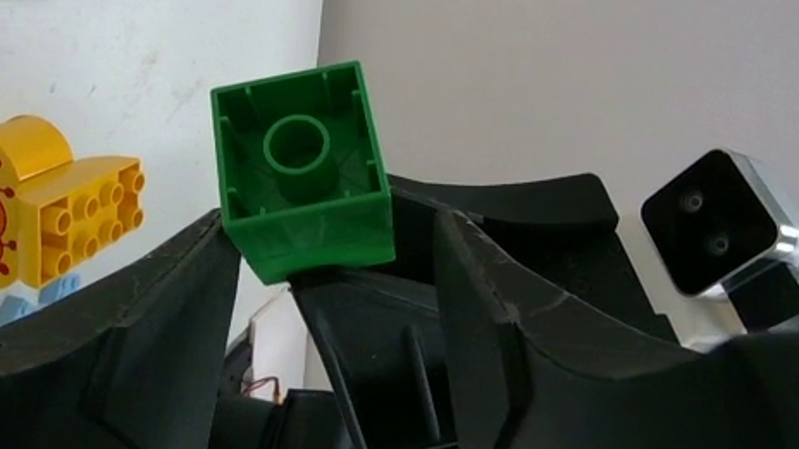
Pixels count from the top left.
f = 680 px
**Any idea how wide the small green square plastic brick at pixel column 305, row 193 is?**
33 mm.

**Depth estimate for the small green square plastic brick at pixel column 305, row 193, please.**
143 mm.

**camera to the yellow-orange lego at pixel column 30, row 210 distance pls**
225 mm.

